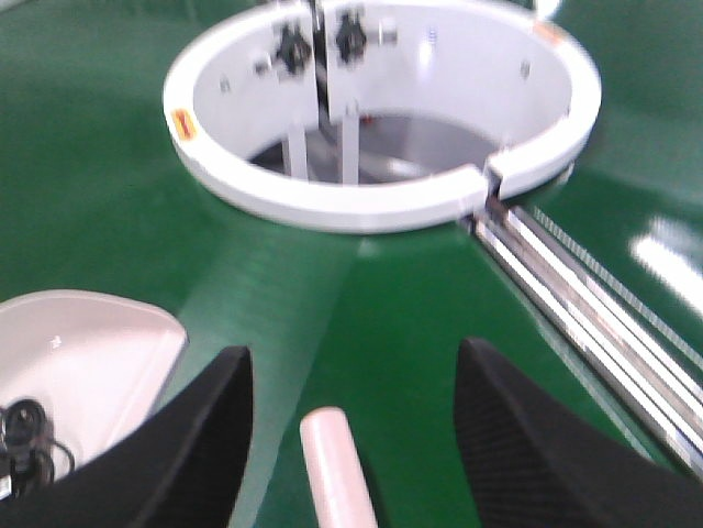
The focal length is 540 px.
From where the picture was taken, the point at [404, 356] is about 53 centimetres away.
The point at [147, 101] lies at roughly 85 centimetres from the camera.
The range from the camera to the point at [234, 277] is 60 centimetres.
Comparing how far the point at [232, 505] and the point at [358, 123] are from the camera, the nearer is the point at [232, 505].
Measured point to point, the point at [404, 356] and the point at [358, 123] are 68 centimetres apart.
The estimated distance from the point at [147, 101] to the point at [643, 480] is 89 centimetres.
The picture puts the point at [643, 480] at a depth of 7 centimetres.
From the lens, the point at [374, 47] is about 106 centimetres away.
